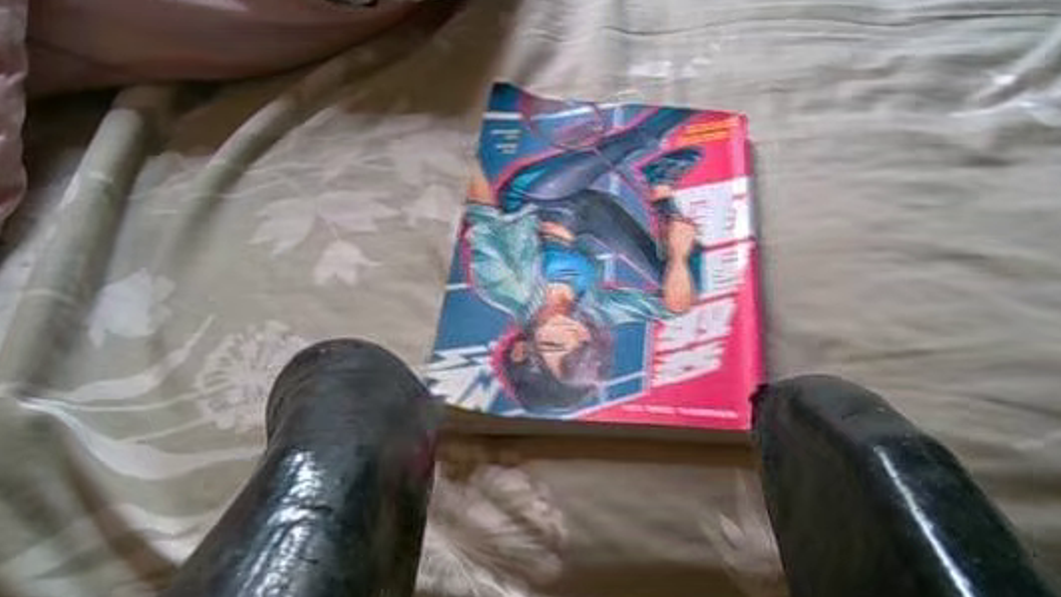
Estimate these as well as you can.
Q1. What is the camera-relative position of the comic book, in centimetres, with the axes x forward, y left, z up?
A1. (38.8, -1.0, 2.4)

